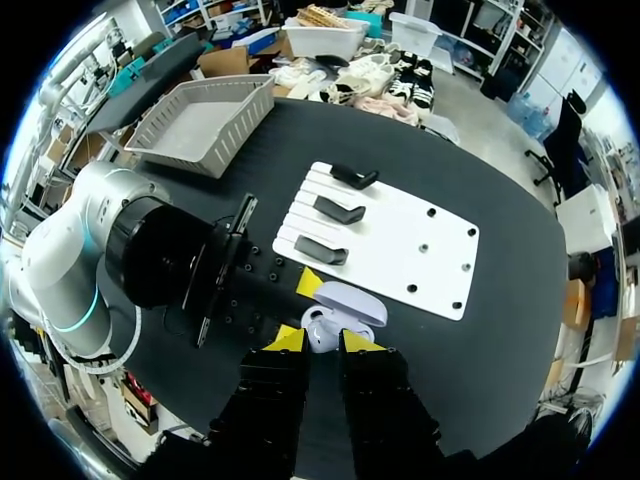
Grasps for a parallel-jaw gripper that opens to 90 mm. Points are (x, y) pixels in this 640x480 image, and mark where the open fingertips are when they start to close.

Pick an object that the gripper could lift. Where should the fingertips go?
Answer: [[315, 269], [326, 240]]

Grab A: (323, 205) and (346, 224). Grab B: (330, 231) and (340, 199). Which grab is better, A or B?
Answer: B

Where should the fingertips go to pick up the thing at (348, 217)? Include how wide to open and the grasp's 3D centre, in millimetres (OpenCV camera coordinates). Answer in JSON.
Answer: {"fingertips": [[333, 228], [343, 203]], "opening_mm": 41, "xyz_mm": [19, -49, 289]}

